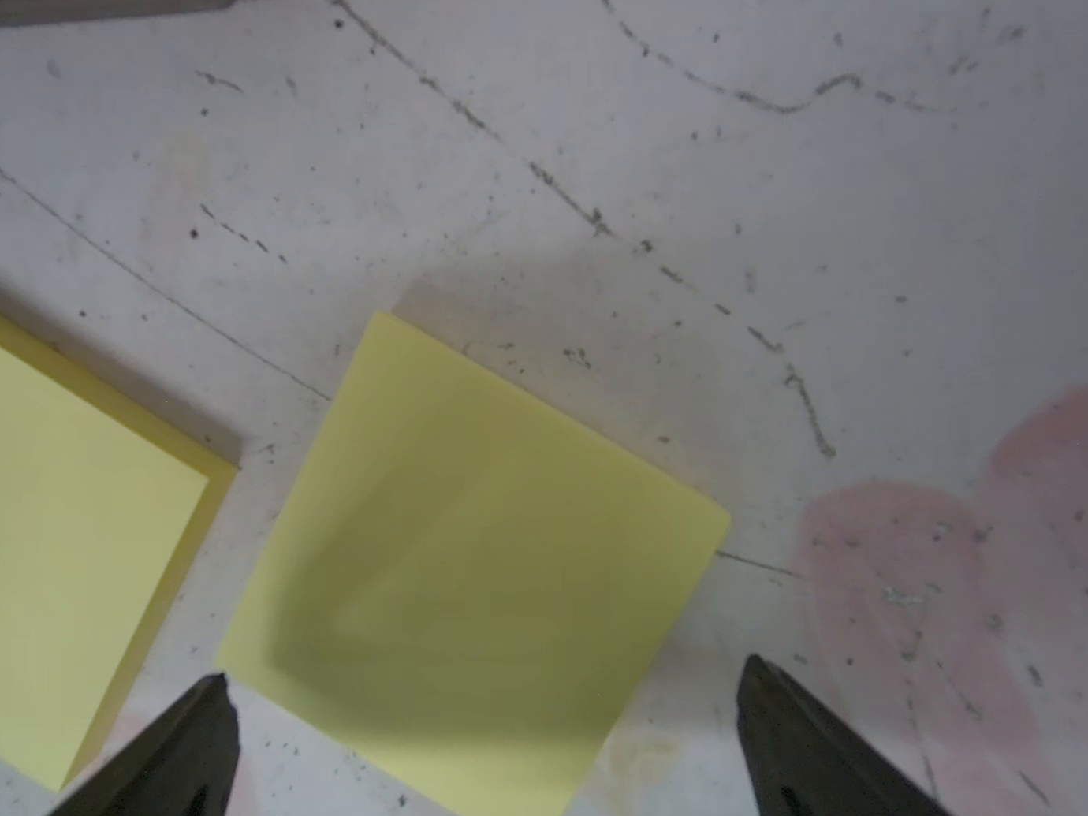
Query: Test: the outermost yellow sticky note @ (477, 574) width greater than 0.1m?
a) Yes
b) No
Result: b
